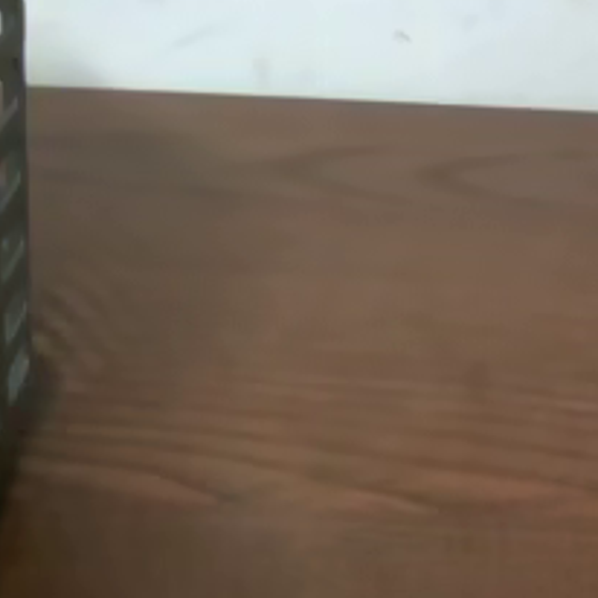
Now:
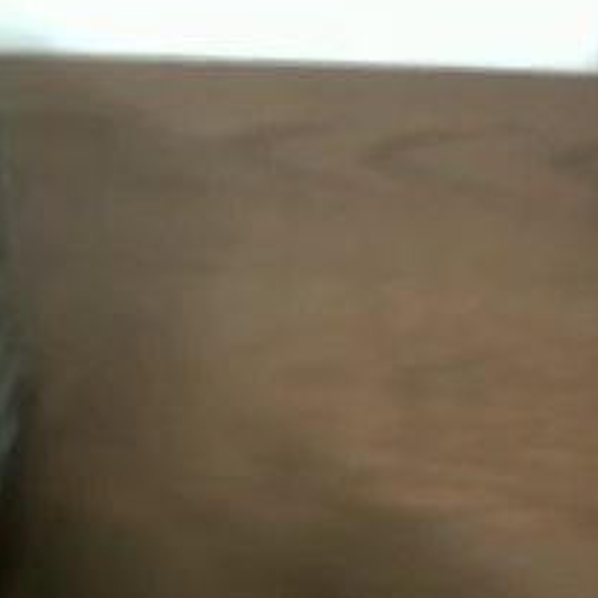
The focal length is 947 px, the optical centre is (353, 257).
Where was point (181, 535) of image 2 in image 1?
[207, 518]
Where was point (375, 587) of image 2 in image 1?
[434, 579]
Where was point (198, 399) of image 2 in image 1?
[233, 386]
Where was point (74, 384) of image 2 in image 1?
[97, 369]
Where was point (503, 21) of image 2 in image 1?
[558, 58]
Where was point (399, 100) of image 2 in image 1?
[451, 131]
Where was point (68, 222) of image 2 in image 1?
[103, 225]
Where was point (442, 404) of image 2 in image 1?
[506, 399]
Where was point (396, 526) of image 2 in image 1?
[456, 517]
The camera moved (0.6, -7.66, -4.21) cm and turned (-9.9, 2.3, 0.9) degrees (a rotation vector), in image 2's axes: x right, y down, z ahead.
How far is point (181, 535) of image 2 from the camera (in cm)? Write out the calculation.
Match in image 1: (207, 518)
Lens distortion: small
Corrected for the turn = (207, 518) rotated by (9.9, -2.3, -0.9) degrees = (176, 352)
Parallax in y = 352 − 535 = -183 px
Pixels from centre = 352 − 257 = 95 px
Depth = (focal length × move down − pixels from centre × move ahead) / parallax = (947 × (-7.66) − 95 × (-4.21)) / (-183) = (-7254.02 − (-399.95)) / (-183) = -6854.07 / (-183) = 37.5 cm
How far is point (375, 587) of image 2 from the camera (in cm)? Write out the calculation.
Match in image 1: (434, 579)
Lens distortion: small
Corrected for the turn = (434, 579) rotated by (9.9, -2.3, -0.9) degrees = (397, 403)
Parallax in y = 403 − 587 = -184 px
Pixels from centre = 403 − 257 = 146 px
Depth = (focal length × move down − pixels from centre × move ahead) / parallax = (947 × (-7.66) − 146 × (-4.21)) / (-184) = (-7254.02 − (-614.66)) / (-184) = -6639.36 / (-184) = 36.1 cm
